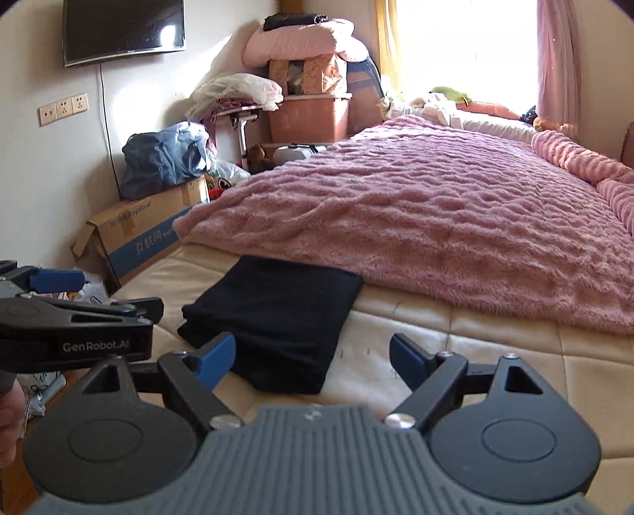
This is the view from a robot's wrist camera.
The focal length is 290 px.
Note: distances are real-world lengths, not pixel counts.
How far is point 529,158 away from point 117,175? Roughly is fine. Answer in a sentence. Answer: They're about 2222 millimeters apart.
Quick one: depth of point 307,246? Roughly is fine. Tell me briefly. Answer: Estimated at 576 millimeters.
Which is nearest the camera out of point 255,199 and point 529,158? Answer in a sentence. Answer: It looks like point 255,199 is nearer.
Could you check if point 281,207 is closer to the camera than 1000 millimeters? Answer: Yes
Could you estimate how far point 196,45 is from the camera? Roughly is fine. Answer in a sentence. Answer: I'd estimate 1331 millimeters.
